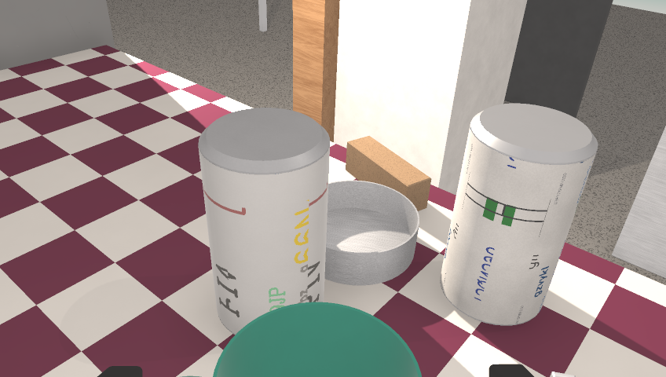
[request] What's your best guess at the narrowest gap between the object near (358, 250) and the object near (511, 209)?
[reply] ~1 inch.
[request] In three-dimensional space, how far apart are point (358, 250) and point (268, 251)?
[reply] ~5 inches.
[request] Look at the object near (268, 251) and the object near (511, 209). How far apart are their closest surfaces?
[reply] ~3 inches.
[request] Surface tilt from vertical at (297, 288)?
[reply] ~0°.
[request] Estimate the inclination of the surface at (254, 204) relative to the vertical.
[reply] ~0°.
